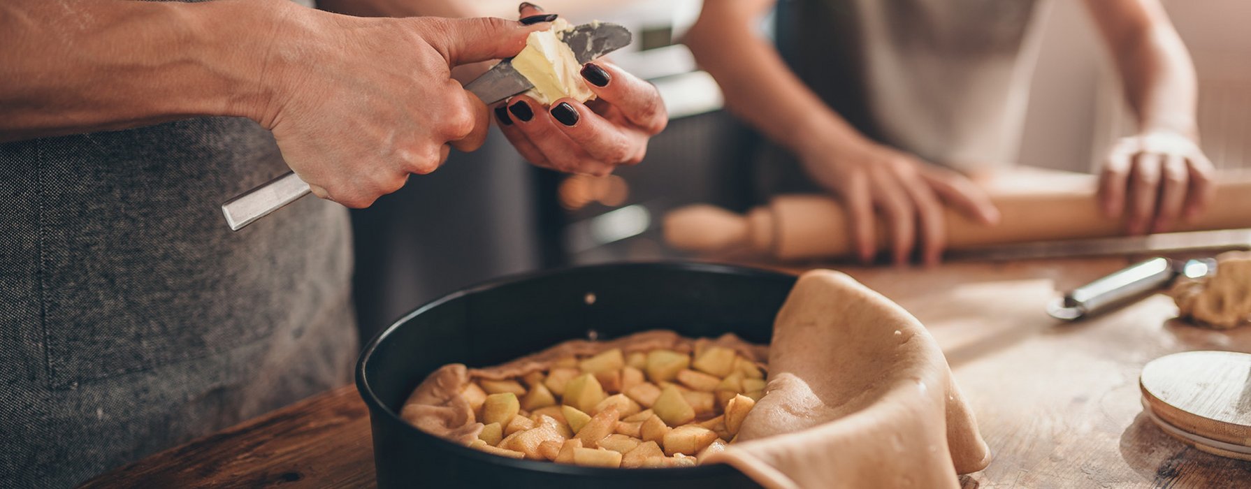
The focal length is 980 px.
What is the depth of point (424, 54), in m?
0.45
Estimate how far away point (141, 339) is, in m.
0.56
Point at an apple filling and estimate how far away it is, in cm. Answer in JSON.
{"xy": [609, 404], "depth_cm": 49.7}
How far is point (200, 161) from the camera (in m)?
0.57
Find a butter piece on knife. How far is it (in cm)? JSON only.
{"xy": [552, 66], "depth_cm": 47.8}
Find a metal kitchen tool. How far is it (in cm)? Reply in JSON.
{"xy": [481, 85], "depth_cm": 49.8}
